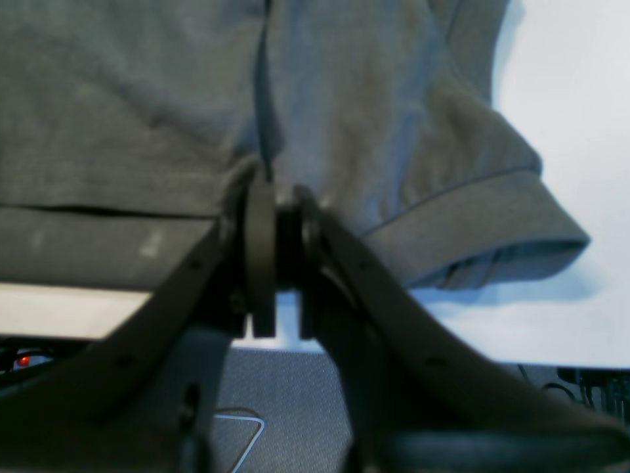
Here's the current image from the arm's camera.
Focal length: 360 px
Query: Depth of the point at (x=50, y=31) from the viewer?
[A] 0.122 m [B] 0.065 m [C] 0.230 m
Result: A
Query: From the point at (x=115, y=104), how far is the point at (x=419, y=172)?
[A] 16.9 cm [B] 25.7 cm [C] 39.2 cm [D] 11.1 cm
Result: D
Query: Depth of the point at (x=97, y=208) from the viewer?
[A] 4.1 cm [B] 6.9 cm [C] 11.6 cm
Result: C
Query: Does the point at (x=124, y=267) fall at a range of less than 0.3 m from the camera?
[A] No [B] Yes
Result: B
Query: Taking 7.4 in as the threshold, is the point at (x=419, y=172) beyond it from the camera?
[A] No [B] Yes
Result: A
